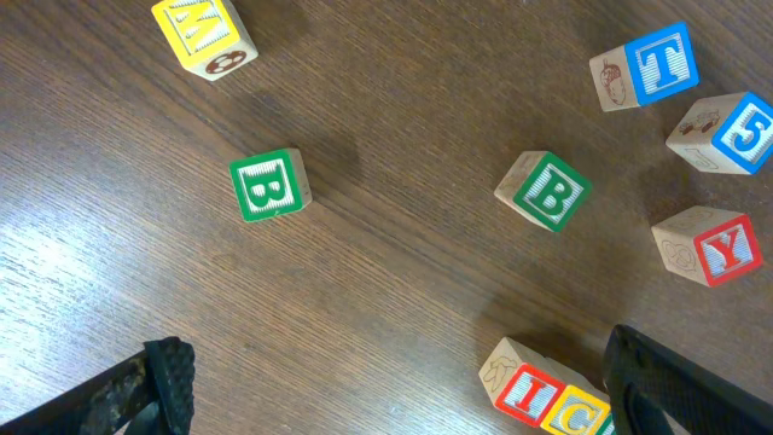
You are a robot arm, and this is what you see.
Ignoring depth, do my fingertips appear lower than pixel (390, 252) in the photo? Yes.
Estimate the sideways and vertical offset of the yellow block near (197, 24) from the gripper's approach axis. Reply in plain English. You'd move 8.4 cm to the left and 7.3 cm up.
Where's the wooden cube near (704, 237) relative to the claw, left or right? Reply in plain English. Easy: right.
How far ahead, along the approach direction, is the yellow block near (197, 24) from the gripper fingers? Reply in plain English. About 12.3 cm along the axis.
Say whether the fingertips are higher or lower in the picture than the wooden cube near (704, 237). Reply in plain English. In the picture, the fingertips appear lower than the wooden cube near (704, 237).
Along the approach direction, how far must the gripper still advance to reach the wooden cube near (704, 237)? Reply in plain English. 10.4 cm more.
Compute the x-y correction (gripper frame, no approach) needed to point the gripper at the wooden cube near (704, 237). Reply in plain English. Aligning the claw with the wooden cube near (704, 237) in gripper coordinates takes 16.4 cm to the right and 2.4 cm down.
